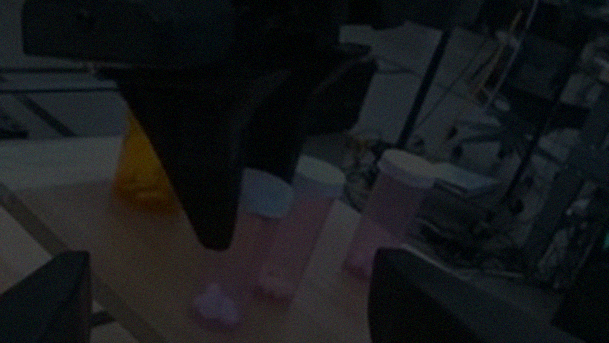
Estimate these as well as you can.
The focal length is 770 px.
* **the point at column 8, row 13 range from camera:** 13.1 feet
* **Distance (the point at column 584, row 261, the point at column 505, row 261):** 1.0 feet
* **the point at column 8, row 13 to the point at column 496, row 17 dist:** 8.2 feet
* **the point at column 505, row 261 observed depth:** 10.2 feet
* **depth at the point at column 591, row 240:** 9.5 feet
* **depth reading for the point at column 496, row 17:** 10.2 feet
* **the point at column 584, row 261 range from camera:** 9.4 feet
